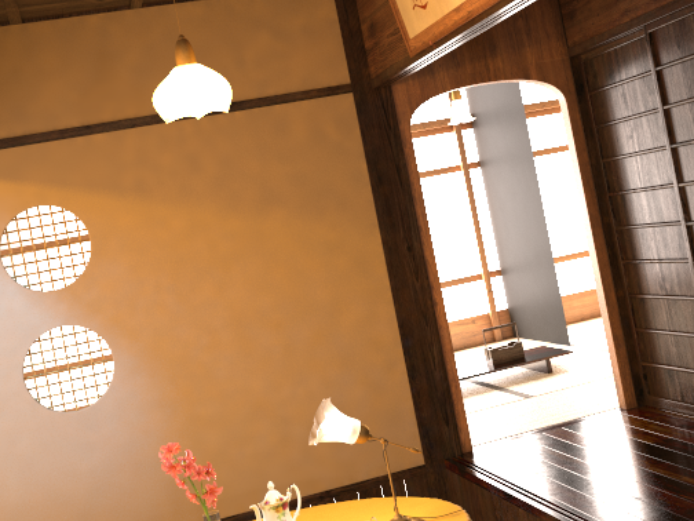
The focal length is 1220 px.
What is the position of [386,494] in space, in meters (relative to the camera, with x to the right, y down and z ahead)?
(0.21, 1.22, 6.47)

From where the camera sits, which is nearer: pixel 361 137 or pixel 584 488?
pixel 584 488

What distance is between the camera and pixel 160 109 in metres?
6.03

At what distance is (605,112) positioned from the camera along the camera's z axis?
6.57 metres

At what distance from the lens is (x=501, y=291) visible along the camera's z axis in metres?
15.5

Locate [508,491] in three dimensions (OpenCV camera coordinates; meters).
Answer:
(0.73, 1.04, 5.56)

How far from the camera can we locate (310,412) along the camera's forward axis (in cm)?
640

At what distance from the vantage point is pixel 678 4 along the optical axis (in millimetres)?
5408

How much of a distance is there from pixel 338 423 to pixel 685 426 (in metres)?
1.83

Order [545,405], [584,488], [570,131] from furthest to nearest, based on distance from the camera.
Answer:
[545,405] > [570,131] > [584,488]

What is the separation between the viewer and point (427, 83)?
6.54 meters

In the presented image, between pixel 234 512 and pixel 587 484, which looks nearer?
pixel 587 484

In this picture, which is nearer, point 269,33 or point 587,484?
point 587,484

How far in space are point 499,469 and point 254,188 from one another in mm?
1885

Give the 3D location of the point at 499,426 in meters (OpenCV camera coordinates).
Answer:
(0.88, 0.96, 7.10)

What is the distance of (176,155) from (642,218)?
8.03 feet

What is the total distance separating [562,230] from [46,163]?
10484mm

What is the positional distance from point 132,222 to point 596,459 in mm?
2557

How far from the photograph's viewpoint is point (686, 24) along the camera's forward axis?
5430mm

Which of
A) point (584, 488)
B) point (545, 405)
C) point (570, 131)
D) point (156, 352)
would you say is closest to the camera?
point (584, 488)

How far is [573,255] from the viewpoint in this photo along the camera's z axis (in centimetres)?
1120

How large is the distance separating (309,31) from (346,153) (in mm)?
672

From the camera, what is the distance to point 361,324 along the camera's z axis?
6460 millimetres
